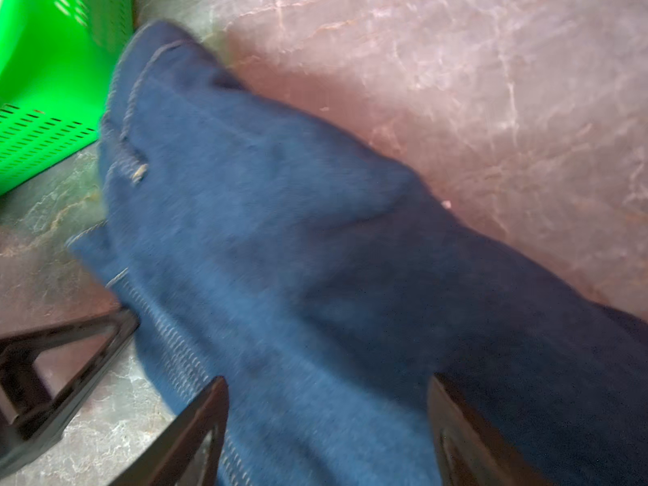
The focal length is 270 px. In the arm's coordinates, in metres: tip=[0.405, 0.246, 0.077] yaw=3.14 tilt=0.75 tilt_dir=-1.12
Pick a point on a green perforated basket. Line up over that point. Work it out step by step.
Green perforated basket: at (24, 105)
Going straight down, the gripper lands at: (364, 355)
Gap right in the picture ≈ -0.215 m
Gap up in the picture ≈ 0.152 m
Picture right, in the arm's axes = (cos(yaw), sin(yaw)) = (cos(3.14), sin(3.14)) = (-1.000, 0.002)
Picture up, in the arm's axes = (-sin(yaw), cos(yaw)) = (-0.002, -1.000)
Move = gap right · picture right + gap up · picture up = -0.215 · (-1.000, 0.002) + 0.152 · (-0.002, -1.000) = (0.215, -0.152) m
Goal = tip + move = (0.405, 0.246) + (0.215, -0.152) = (0.620, 0.094) m
Length of the move = √(0.215² + (-0.152)²) = 0.263 m
Lined up before moving (within 0.02 m)? 0.263 ≥ 0.02, so no
